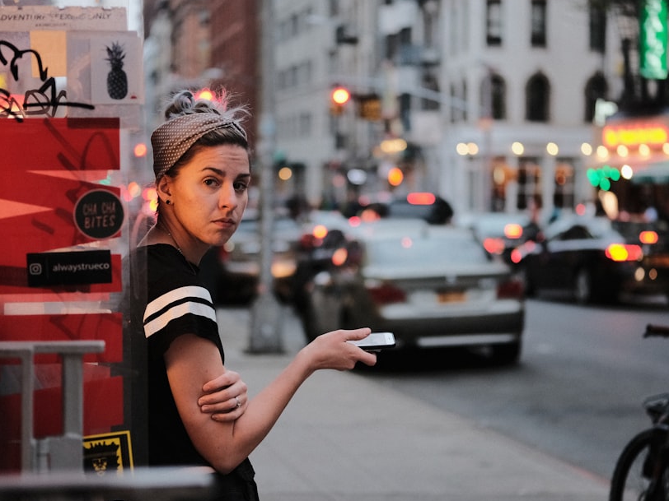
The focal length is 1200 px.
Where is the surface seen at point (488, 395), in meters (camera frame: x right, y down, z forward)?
(1.53, 1.43, 11.82)

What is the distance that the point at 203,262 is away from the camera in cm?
872

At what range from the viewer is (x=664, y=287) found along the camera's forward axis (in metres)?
19.9

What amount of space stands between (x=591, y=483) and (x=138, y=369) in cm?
567

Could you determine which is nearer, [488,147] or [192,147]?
[192,147]

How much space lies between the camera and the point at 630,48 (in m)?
42.3

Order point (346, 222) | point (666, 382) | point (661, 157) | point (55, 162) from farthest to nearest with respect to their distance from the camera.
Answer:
point (661, 157) > point (346, 222) > point (666, 382) > point (55, 162)

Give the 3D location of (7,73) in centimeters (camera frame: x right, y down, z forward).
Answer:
(-71, -38, 260)

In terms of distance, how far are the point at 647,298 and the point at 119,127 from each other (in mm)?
21180

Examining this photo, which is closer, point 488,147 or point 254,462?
point 254,462

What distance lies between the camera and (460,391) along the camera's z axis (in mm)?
12103

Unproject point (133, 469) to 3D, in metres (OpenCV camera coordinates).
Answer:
(-0.44, 0.48, 2.61)

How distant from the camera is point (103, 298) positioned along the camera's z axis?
2.62 meters

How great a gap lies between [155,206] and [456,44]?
57383 mm

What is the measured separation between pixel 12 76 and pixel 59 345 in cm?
68

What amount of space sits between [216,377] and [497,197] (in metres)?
56.0

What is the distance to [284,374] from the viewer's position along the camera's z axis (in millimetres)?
2682

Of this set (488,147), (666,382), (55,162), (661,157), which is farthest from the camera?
(488,147)

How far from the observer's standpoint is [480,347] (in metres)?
14.5

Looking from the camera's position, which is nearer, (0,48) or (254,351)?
(0,48)

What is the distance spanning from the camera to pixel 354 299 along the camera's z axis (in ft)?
45.5

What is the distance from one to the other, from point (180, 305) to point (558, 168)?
58285mm

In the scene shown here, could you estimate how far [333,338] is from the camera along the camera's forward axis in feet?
8.80
